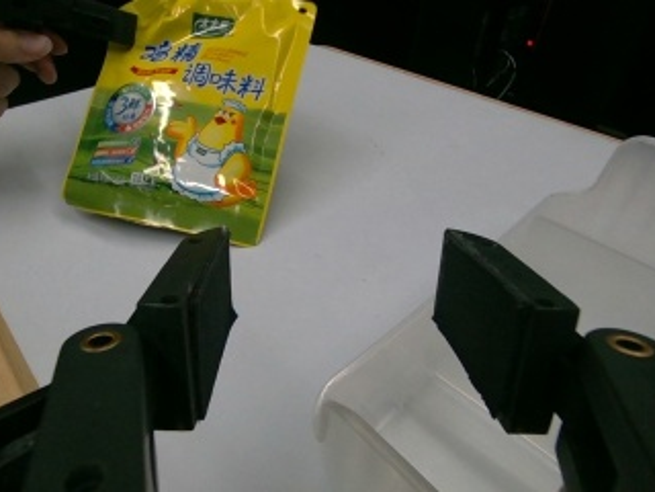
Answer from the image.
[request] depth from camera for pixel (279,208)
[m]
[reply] Its depth is about 0.336 metres.
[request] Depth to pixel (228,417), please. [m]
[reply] About 0.206 metres from the camera.
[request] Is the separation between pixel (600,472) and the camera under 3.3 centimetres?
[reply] No
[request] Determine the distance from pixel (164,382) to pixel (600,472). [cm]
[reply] Best guess: 6.6 centimetres.
